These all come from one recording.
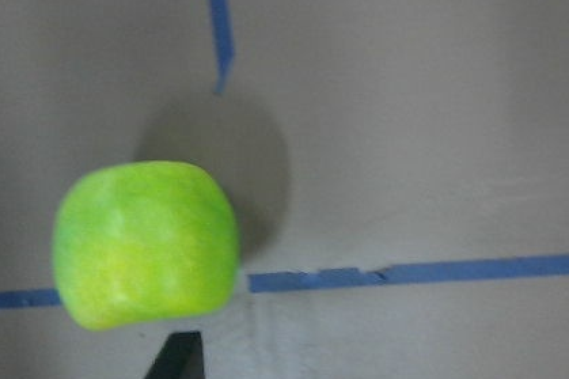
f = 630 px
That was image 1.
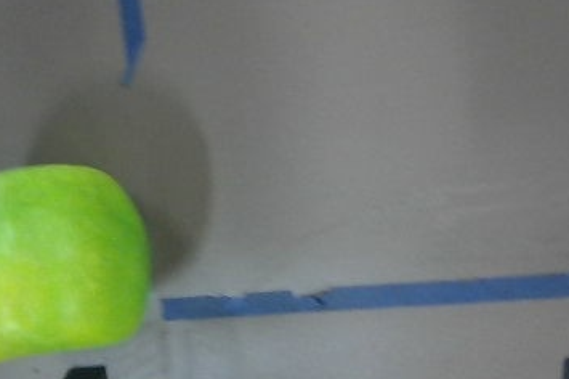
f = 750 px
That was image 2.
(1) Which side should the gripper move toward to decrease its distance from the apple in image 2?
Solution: Left
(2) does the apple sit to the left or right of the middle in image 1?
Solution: Left
